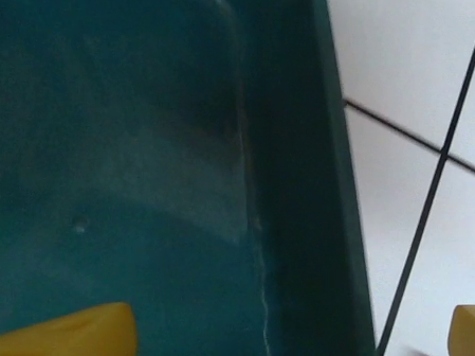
Input: Operator question: is the tile near (405,25) to the gripper's left in this view?
Options: Yes | No
Output: No
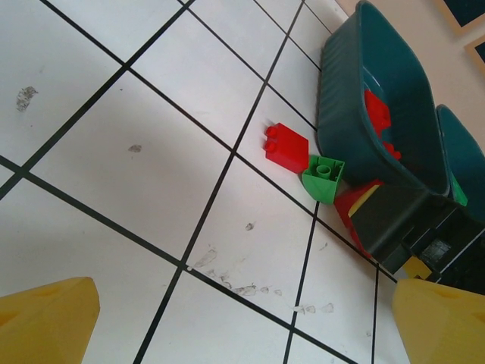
Input: Operator question: is the red lego near (285,147) to the gripper's left in this view?
Options: Yes | No
Output: No
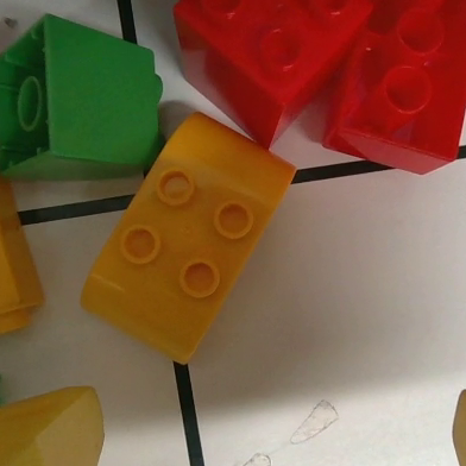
Input: Operator question: is the flatter green brick near (79,89) to the gripper's left in this view?
Options: Yes | No
Output: Yes
